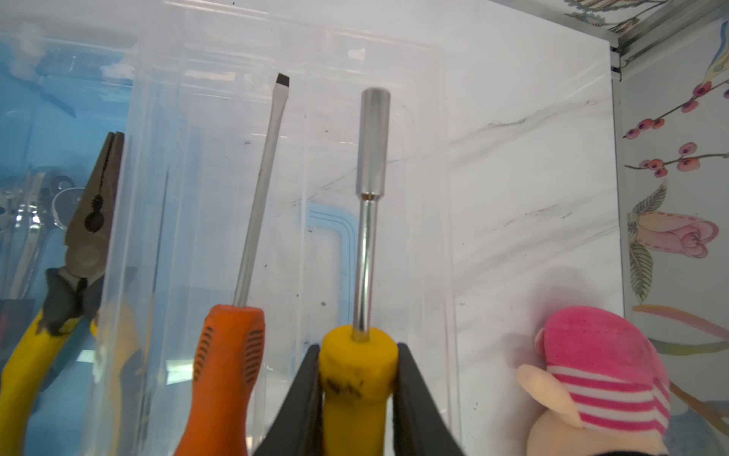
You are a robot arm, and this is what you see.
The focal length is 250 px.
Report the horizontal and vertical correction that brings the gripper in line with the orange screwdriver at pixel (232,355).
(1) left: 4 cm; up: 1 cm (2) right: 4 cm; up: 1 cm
1
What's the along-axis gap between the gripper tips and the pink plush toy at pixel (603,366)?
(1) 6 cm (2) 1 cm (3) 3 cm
1
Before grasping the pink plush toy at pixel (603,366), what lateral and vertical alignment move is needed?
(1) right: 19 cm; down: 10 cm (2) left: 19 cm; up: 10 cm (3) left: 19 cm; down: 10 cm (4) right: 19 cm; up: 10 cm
1
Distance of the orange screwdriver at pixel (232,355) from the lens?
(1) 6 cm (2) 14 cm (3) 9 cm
3
